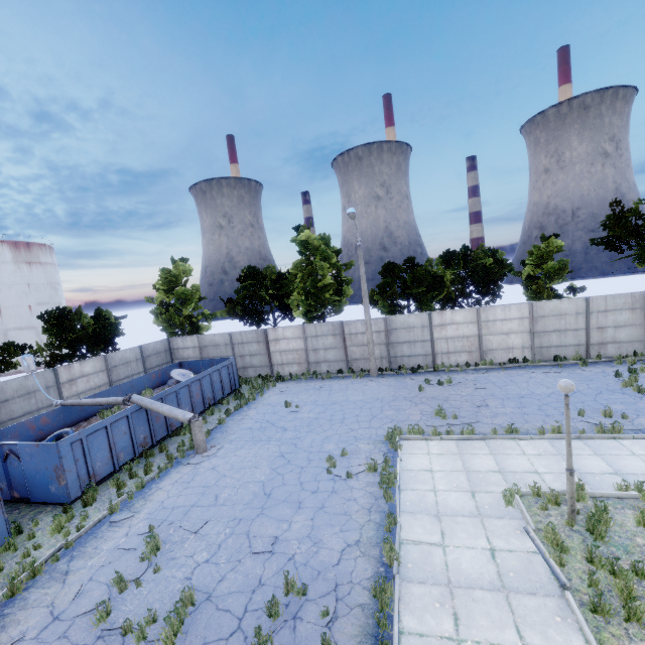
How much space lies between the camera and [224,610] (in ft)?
21.5

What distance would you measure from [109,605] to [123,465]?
740 centimetres

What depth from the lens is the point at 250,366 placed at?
80.6 feet

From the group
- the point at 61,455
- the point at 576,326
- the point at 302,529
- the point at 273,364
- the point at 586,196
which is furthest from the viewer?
the point at 586,196

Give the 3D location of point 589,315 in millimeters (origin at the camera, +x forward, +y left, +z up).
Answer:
(18797, -15537, 382)

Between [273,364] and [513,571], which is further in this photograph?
[273,364]

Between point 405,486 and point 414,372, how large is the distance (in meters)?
11.7

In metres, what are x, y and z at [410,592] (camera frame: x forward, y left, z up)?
(6.45, -1.76, -5.39)

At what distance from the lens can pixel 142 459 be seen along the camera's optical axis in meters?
13.7

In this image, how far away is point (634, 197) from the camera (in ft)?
258

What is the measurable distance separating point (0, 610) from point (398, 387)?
16.4 meters

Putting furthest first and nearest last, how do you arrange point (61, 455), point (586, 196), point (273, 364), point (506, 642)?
point (586, 196) → point (273, 364) → point (61, 455) → point (506, 642)

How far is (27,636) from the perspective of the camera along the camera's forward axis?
6531 millimetres

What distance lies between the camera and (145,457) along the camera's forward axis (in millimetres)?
13570

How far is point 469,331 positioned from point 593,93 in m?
95.6

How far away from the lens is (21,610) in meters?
7.16

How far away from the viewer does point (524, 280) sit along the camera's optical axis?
24.4 metres

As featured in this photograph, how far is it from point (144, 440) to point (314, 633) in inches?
437

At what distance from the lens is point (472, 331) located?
20.6m

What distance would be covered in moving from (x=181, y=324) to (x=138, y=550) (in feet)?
69.5

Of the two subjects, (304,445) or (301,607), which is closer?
(301,607)

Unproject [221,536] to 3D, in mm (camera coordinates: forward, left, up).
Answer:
(8617, 2706, -5722)

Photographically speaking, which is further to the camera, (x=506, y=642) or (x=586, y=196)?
(x=586, y=196)
